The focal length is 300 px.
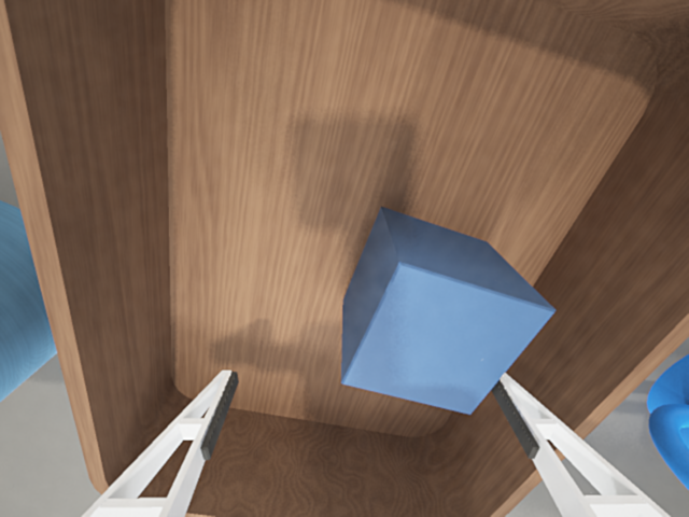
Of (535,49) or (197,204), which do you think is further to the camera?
(197,204)

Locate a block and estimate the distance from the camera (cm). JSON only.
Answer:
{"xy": [434, 315], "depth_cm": 8.2}

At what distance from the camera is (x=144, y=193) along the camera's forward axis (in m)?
0.10

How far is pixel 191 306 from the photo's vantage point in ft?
0.45

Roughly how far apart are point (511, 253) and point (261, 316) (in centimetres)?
11.3

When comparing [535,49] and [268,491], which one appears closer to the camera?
[535,49]

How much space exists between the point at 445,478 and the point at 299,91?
19.2cm

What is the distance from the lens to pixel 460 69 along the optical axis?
9.5cm

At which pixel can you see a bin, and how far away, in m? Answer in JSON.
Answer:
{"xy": [272, 197], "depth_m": 0.114}

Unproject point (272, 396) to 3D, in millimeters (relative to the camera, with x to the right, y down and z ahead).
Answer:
(-39, 76, 166)

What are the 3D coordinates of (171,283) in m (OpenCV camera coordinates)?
(-0.076, 0.011, 0.132)

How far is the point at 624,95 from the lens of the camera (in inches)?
3.85

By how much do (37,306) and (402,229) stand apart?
0.14 m

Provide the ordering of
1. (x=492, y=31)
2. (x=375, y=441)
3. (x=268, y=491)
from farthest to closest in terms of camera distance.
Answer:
(x=375, y=441), (x=268, y=491), (x=492, y=31)

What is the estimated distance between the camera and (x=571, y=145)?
0.10m

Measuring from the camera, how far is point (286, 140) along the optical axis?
105mm

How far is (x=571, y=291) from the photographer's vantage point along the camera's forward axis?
11.2 centimetres

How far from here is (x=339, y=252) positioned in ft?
0.41

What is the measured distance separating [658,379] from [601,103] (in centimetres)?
15.6
